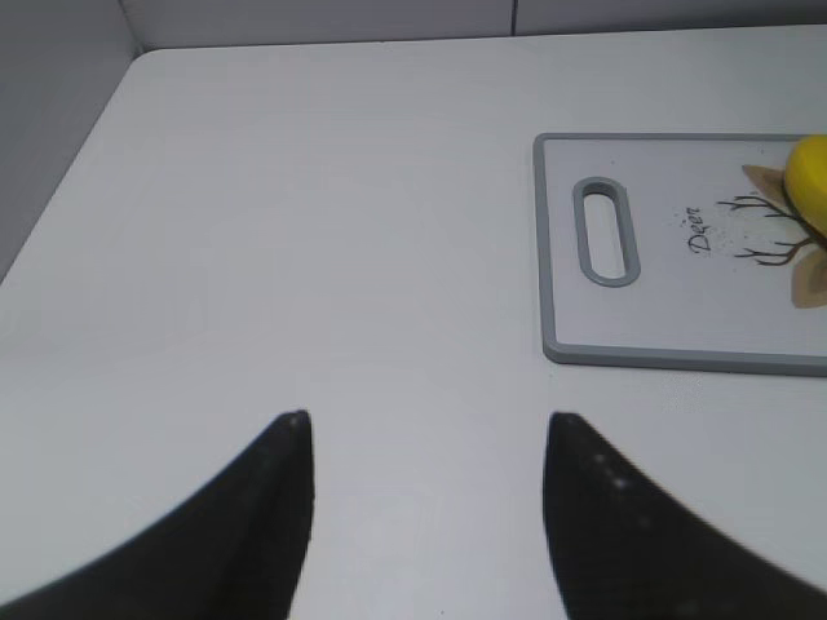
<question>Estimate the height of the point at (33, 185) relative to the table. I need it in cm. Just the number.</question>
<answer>2.0</answer>
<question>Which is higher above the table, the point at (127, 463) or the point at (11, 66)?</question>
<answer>point at (11, 66)</answer>
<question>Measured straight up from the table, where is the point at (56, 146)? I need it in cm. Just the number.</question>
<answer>2.2</answer>
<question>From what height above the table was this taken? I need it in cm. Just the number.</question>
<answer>34.6</answer>
